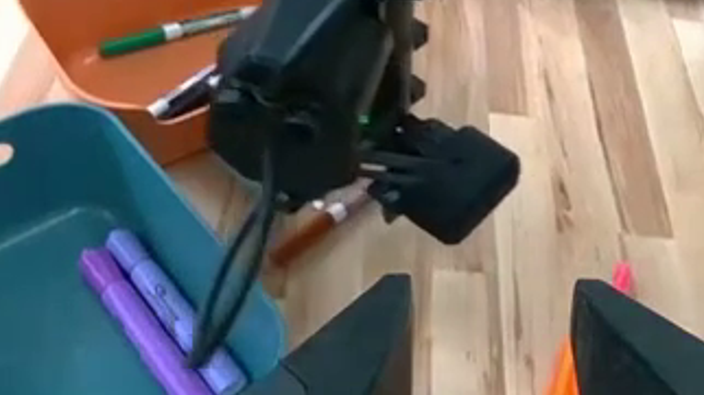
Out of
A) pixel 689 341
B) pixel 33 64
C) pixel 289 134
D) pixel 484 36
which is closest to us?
pixel 689 341

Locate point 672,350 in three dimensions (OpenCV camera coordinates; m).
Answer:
(0.037, 0.017, 0.077)

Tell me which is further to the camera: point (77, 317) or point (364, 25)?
point (77, 317)

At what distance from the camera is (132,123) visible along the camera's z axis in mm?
423

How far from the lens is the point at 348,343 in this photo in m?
0.081

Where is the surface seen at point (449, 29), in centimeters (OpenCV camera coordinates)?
(8.3, -14.3, 59.4)

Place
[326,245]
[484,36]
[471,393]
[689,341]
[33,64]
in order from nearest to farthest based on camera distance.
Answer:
[689,341] → [471,393] → [326,245] → [33,64] → [484,36]

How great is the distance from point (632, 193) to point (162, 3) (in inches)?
14.72

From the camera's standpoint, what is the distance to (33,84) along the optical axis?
51.9 centimetres

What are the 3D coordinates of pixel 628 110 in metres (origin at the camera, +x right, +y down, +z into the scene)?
(0.228, -0.072, 0.559)

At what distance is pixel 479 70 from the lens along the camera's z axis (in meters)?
0.568

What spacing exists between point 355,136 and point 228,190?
9.03 inches

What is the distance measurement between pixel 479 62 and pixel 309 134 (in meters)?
0.343

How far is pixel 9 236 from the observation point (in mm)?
435

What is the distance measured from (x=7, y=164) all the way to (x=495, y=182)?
0.865 ft

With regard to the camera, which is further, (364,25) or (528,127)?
(528,127)

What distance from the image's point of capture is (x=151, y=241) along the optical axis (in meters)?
0.433

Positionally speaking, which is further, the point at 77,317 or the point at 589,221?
the point at 589,221

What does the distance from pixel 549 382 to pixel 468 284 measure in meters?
0.079

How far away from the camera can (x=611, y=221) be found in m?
0.490

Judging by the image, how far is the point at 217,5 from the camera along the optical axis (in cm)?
56.3

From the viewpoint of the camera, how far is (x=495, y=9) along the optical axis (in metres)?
0.616

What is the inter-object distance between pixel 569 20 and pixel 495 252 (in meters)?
0.268
